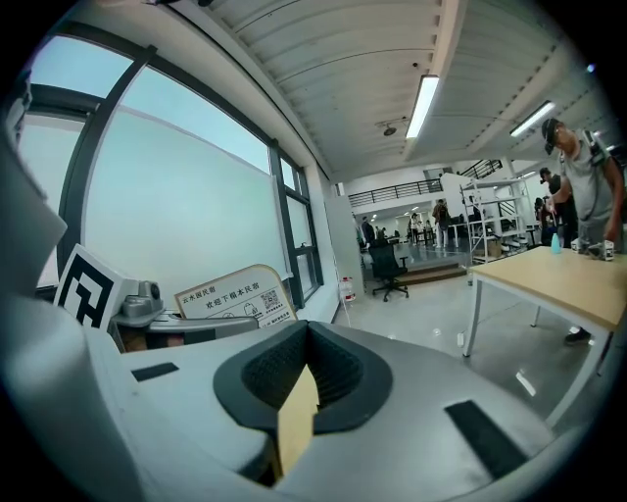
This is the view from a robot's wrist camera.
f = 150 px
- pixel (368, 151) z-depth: 2.63m
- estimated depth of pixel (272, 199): 1.63m
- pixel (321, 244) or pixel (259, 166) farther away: Pixel (321, 244)
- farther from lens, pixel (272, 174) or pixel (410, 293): Pixel (410, 293)
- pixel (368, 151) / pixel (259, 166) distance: 2.39m
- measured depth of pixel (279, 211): 1.67m
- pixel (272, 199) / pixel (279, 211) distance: 0.16m
